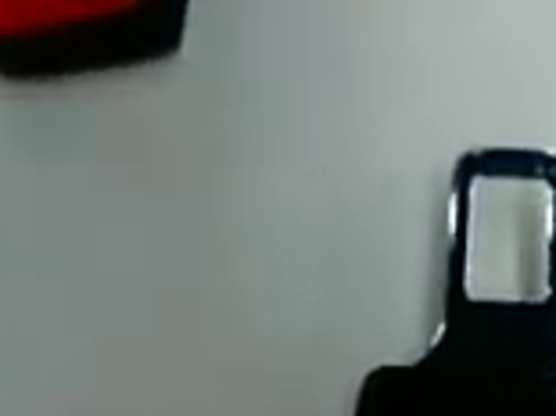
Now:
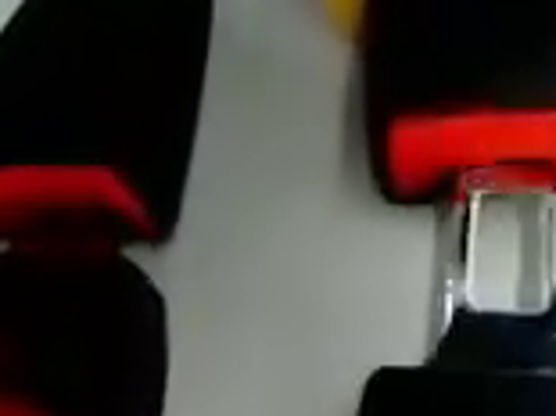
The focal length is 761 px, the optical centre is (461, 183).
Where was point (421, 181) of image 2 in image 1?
out of view
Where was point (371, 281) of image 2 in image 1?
out of view
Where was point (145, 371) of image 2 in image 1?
out of view
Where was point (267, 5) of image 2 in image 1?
out of view
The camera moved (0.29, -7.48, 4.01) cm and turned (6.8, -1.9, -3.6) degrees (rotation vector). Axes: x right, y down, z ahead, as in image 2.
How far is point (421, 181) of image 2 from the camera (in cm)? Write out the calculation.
Match in image 1: out of view, so can't triangulate
Depth by eye ≈ 14.7 cm
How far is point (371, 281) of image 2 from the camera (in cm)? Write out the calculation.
Match in image 1: out of view, so can't triangulate
Depth by eye ≈ 15.2 cm
